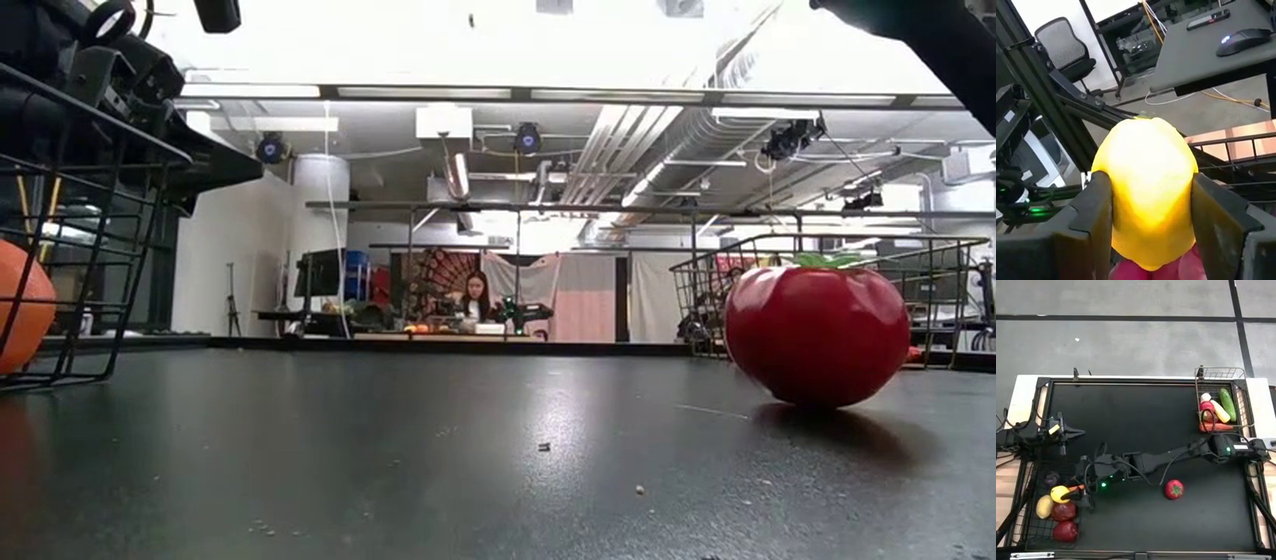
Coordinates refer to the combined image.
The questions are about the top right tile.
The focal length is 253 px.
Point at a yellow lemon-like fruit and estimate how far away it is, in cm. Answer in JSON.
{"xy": [1144, 190], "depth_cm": 9.4}
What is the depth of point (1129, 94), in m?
2.811
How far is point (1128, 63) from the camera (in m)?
2.994
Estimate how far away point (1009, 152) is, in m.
0.514
